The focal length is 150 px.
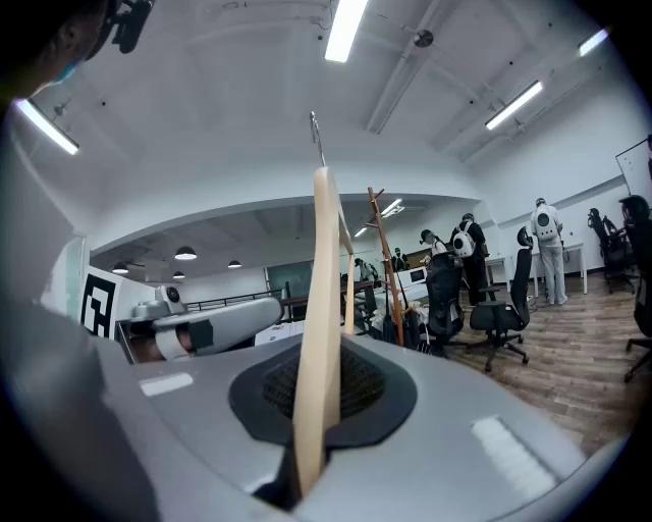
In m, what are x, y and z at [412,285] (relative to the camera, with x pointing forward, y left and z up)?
(2.190, -1.284, -0.440)

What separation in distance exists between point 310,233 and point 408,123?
5.873 m

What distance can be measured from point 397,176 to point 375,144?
68.7cm

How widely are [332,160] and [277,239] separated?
5653 mm

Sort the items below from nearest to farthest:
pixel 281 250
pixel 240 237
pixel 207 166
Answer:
1. pixel 207 166
2. pixel 240 237
3. pixel 281 250

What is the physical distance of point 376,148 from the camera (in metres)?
2.123

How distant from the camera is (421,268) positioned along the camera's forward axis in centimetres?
229.3

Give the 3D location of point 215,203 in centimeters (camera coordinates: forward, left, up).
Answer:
(153.1, 136.7, 65.1)

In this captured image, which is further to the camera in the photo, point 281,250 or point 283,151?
point 281,250

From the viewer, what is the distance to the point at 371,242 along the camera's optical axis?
25.677 feet

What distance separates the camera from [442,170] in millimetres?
2386

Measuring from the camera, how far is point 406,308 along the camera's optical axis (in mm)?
924

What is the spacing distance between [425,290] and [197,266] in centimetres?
862.7

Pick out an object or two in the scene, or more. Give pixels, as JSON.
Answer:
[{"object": "wooden clothes hanger", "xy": [317, 306]}]

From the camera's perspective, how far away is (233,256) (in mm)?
6436

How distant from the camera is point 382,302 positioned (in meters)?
1.859

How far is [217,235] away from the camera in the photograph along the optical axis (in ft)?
16.982
